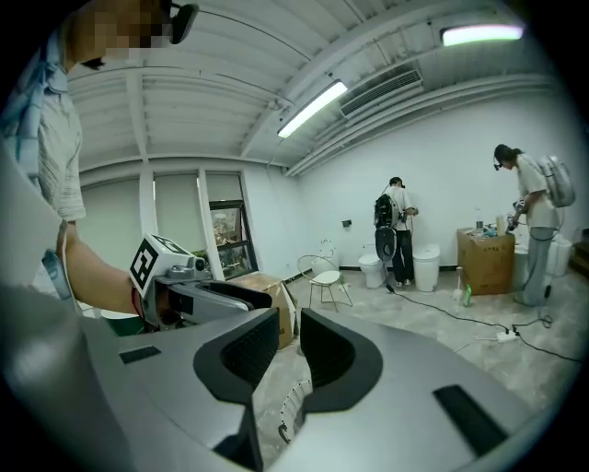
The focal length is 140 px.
How far away does the surface at x=301, y=136 sit from the point where this was shot?
Depth: 2.37 m.
Find the distance between the surface at x=196, y=264 and the camera.
Roughly 0.19 m.
Which is closer to the camera if you compare the surface at x=209, y=184 and the surface at x=179, y=165?
The closer one is the surface at x=179, y=165.
Is the surface at x=361, y=152 set back farther from the camera than the surface at x=342, y=226? Reply YES or NO.
NO.
Say the depth of the surface at x=282, y=194.
Depth: 3.20 m.
